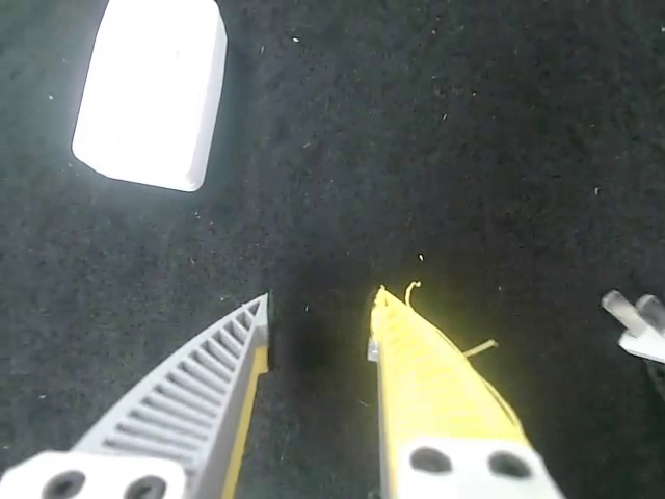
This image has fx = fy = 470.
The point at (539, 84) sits 145 mm from the camera.
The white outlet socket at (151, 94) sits 119 mm from the camera.
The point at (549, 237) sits 143 mm from the camera.
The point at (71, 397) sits 135 mm from the camera.
